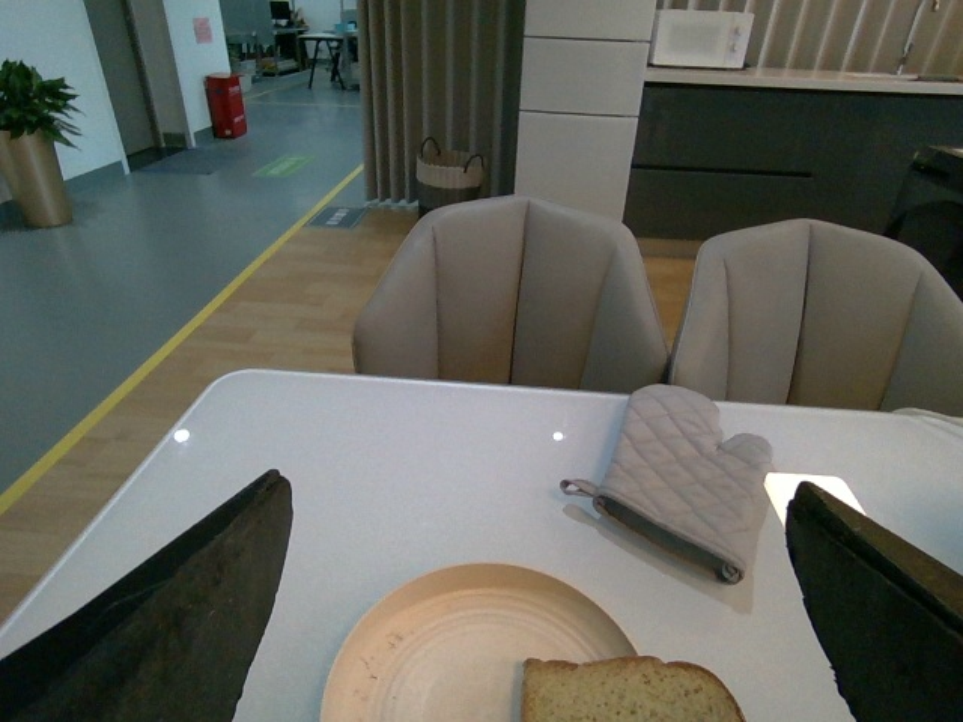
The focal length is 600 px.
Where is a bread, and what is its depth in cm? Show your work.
Position in the image: (626, 688)
Edges: (522, 688), (727, 688)
Apparent size = 727 - 522 = 205 px
Physical size ~ 13.0 cm
Distance = focal length * physical size / apparent size = 600 * 13.0 / 205 = 38.0 cm
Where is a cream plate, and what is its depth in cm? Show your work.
Position in the image: (440, 650)
Edges: (345, 643), (629, 643)
Apparent size = 629 - 345 = 284 px
Physical size ~ 20.4 cm
Distance = focal length * physical size / apparent size = 600 * 20.4 / 284 = 43.1 cm
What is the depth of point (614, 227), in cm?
88.1
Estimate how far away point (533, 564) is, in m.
0.53
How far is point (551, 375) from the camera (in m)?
0.96
